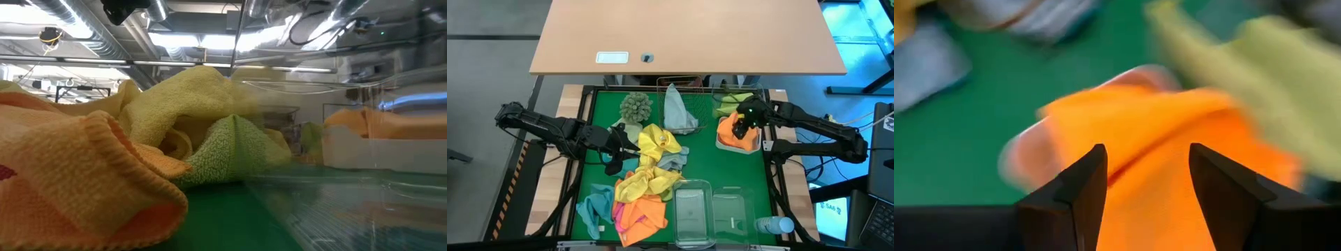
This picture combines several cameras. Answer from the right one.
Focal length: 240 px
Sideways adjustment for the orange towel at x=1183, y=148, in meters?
0.029 m right.
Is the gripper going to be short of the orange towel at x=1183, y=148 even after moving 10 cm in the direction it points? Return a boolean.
False
